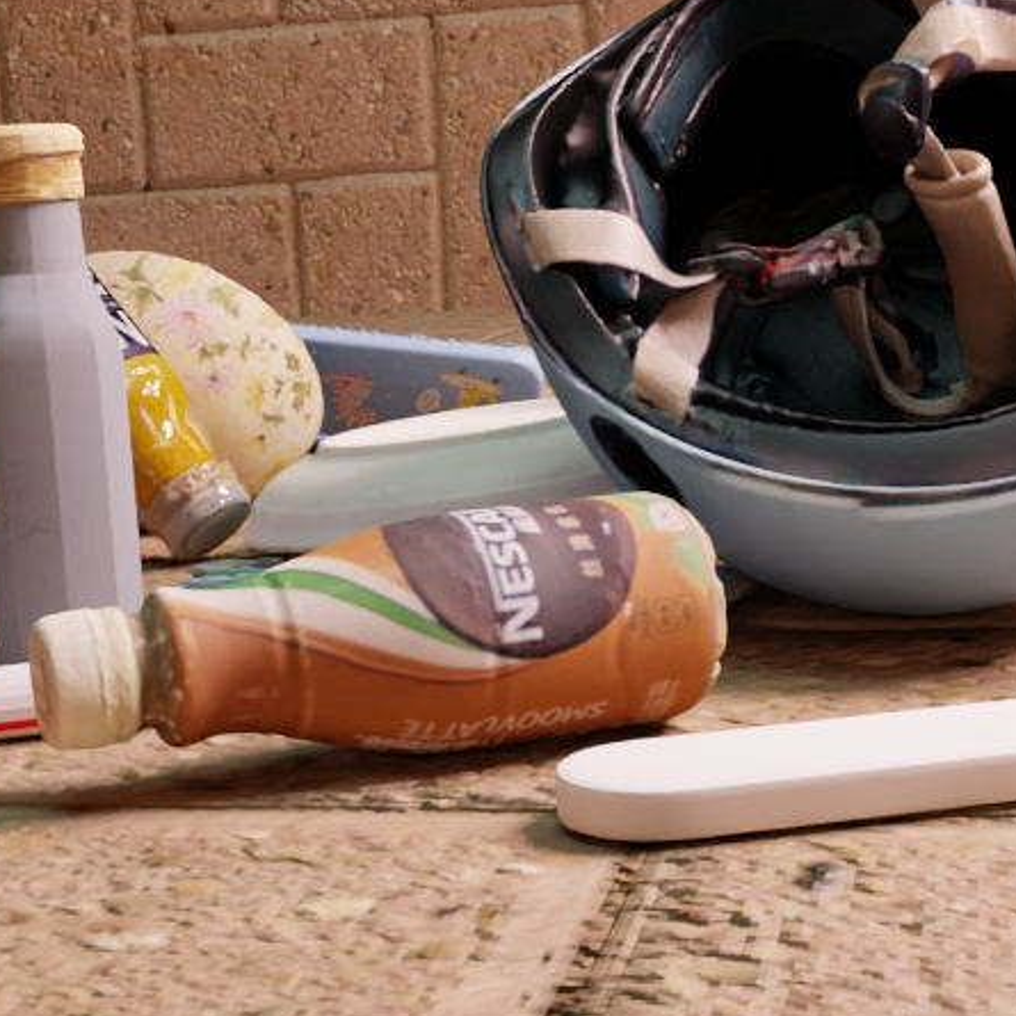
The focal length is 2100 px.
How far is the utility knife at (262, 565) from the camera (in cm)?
69.7
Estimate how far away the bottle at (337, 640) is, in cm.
51.2
